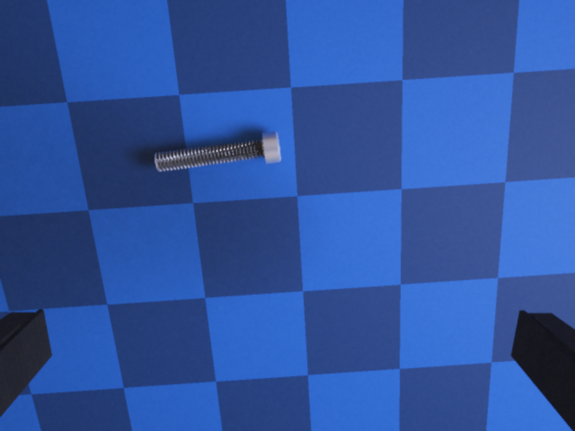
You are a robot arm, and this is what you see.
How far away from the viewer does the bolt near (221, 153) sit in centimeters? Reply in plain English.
12.8cm from the camera.
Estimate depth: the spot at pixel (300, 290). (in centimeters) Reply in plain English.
Roughly 14.9cm.
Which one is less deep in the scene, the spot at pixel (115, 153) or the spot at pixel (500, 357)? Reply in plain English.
The spot at pixel (115, 153) is nearer.
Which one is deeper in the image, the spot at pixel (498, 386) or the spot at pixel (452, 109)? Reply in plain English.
I think the spot at pixel (498, 386).
